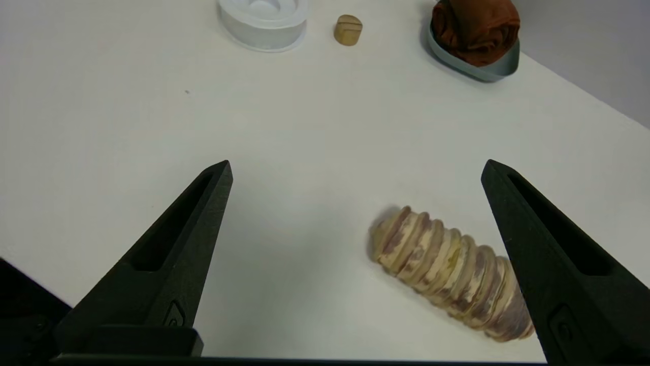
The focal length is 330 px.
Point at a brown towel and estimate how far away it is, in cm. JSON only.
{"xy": [475, 23], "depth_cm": 39.2}
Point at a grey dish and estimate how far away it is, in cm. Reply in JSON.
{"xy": [490, 72], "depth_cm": 42.4}
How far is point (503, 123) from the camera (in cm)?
41.6
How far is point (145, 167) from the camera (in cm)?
28.5
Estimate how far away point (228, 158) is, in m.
0.31
